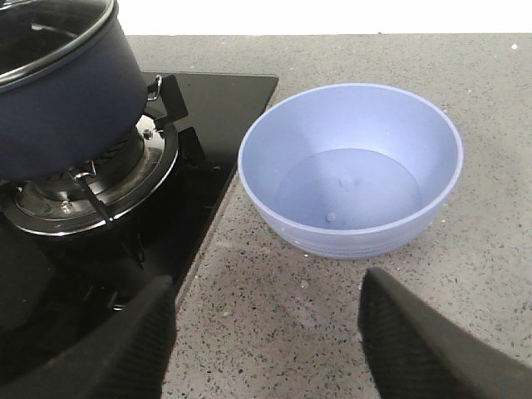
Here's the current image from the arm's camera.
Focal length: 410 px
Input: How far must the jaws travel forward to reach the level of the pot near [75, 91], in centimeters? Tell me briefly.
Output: Roughly 19.0 cm.
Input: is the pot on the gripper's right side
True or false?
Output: False.
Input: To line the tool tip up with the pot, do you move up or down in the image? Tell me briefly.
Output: Up, as the camera sees it.
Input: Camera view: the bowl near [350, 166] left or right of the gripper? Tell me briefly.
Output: Pretty sure it's right.
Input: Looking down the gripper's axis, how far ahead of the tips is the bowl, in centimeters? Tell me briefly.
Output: The bowl: 23.1 cm.
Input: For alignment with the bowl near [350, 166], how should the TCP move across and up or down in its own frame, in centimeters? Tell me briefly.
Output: Move the gripper 7.2 cm right and 3.1 cm down.
